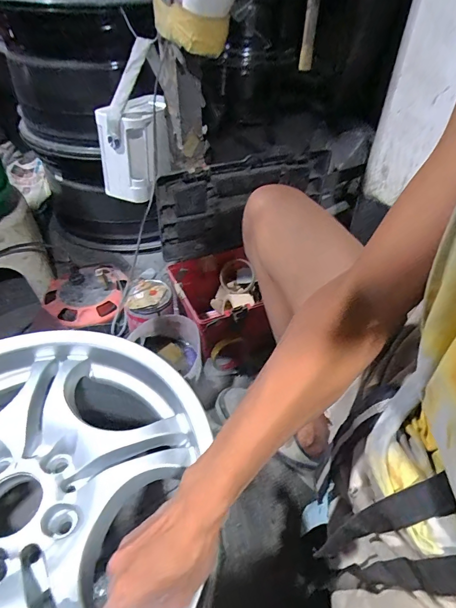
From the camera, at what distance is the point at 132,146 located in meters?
0.68

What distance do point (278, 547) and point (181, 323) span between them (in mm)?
434

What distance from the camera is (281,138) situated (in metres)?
1.54

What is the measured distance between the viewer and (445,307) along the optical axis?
0.27m

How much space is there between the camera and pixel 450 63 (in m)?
0.54

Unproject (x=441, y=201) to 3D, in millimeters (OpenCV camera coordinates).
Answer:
(141, -68, 243)

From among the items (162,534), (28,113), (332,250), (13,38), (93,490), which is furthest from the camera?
(28,113)

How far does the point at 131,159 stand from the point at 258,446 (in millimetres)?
586

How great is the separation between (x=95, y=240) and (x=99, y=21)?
0.53 m

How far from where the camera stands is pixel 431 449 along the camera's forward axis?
313 millimetres

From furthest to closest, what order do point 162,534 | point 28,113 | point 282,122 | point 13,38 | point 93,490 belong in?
point 282,122 → point 28,113 → point 13,38 → point 93,490 → point 162,534

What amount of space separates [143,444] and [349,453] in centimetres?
24.4

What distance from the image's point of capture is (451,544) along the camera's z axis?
0.26 m

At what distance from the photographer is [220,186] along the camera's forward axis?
776 millimetres

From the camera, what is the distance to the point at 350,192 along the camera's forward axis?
4.065 ft

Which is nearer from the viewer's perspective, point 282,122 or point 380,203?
point 380,203

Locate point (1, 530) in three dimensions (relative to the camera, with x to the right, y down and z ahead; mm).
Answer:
(-355, 355, 575)

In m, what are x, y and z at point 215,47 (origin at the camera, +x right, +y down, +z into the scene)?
(-0.020, -0.407, 0.582)

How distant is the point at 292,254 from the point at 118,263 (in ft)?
2.22

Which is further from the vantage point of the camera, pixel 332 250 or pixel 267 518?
pixel 267 518

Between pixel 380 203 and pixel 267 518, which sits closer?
pixel 267 518

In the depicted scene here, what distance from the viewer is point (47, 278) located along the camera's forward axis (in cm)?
87.9

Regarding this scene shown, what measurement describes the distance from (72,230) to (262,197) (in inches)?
28.89
